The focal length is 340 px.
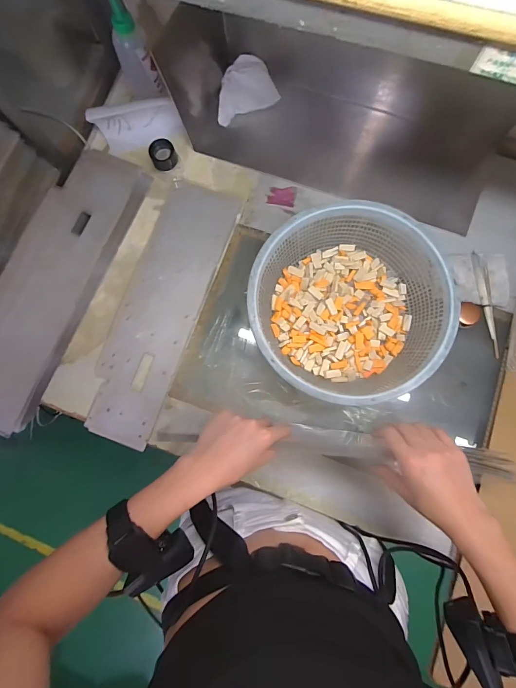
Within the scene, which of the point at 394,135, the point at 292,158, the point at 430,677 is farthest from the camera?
the point at 292,158

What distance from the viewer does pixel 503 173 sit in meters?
0.505

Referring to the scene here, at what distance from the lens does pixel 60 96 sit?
0.555 metres

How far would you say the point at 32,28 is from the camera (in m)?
0.492

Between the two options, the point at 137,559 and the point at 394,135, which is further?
the point at 394,135

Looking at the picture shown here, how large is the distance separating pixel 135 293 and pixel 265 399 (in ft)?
0.844

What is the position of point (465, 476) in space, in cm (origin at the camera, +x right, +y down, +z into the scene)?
(20.8, 13.3, 34.0)

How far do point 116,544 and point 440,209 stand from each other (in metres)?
0.622

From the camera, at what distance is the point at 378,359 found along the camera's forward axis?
480mm

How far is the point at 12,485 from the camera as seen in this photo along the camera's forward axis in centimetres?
123.4

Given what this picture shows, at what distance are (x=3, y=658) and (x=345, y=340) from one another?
454 millimetres

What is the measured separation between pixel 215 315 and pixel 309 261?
0.163m

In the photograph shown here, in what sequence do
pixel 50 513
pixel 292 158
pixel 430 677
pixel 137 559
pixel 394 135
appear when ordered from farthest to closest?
pixel 50 513
pixel 292 158
pixel 394 135
pixel 430 677
pixel 137 559

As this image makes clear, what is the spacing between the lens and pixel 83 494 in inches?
53.81

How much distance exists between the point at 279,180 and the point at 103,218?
0.929ft

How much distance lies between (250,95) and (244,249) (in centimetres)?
24.1

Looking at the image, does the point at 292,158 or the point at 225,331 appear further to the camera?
the point at 292,158

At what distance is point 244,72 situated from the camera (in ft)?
1.701

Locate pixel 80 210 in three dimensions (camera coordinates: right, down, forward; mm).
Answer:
(-268, -201, 509)

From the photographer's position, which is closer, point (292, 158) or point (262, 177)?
point (262, 177)

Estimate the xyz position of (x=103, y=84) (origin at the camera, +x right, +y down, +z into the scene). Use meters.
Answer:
(-0.269, -0.453, 0.590)

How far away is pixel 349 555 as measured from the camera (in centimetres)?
37.3

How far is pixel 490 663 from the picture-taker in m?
0.296
